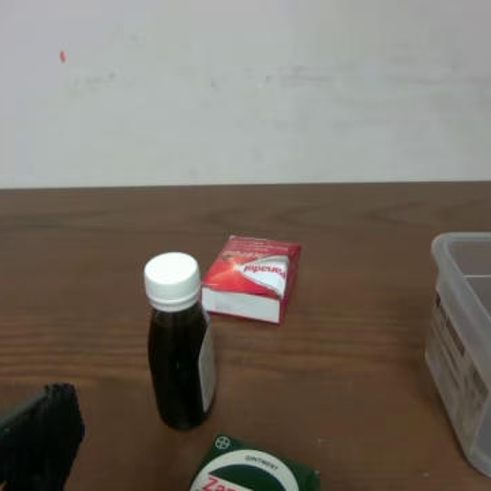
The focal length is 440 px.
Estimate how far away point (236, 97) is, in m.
0.55
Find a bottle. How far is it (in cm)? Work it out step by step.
Pixel: (182, 336)
Endpoints: (148, 344), (212, 338)
Apparent span = sqrt((212 - 148)^2 + (344 - 338)^2) = 64 px
Physical span ≈ 3.9 cm
Depth = focal length * physical span / apparent span = 440 * 3.9 / 64 = 26.8 cm
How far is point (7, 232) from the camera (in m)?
0.50
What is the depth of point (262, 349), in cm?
34.7
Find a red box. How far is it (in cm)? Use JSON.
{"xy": [254, 270], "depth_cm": 37.5}
